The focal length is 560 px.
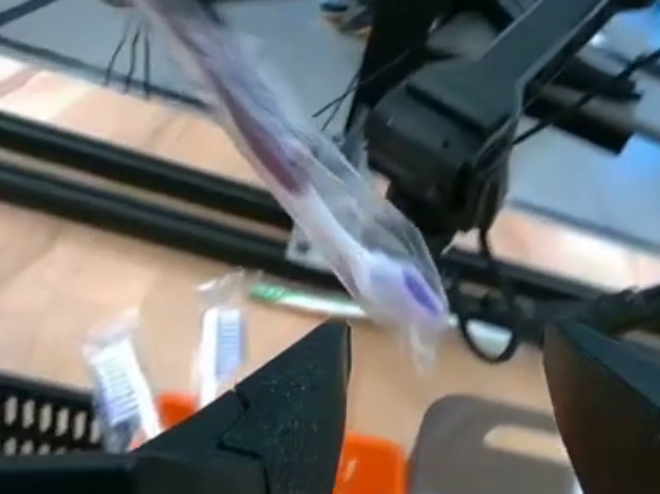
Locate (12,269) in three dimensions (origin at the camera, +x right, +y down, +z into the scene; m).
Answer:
(-0.186, 0.013, 0.351)

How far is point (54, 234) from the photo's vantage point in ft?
1.245

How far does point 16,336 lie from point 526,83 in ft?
1.076

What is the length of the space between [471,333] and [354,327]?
0.085 m

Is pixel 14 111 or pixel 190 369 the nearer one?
pixel 190 369

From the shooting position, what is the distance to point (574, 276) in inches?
19.22

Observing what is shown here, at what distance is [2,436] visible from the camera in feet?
0.822

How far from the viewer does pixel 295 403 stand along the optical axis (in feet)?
0.236

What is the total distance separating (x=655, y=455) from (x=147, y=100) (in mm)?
523

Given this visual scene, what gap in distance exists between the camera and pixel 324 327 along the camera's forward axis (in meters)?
0.100

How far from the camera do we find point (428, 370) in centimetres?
36.2

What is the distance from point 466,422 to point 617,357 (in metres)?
0.187

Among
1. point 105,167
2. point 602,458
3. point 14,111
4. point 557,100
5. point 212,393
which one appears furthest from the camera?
point 557,100

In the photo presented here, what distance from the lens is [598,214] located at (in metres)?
2.315

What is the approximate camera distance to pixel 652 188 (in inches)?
104.58

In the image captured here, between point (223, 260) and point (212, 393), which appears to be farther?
point (223, 260)

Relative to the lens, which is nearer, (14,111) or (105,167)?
(105,167)

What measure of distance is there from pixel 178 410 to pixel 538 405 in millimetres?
240

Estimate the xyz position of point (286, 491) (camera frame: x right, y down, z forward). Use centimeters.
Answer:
(-0.5, 2.9, 6.8)

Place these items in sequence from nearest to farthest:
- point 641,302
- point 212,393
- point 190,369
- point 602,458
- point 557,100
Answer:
point 602,458 → point 212,393 → point 190,369 → point 641,302 → point 557,100

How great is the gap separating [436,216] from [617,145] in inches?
17.96

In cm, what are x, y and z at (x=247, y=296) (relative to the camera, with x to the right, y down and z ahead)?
(-5.3, 3.3, 37.7)

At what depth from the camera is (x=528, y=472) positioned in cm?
26.6
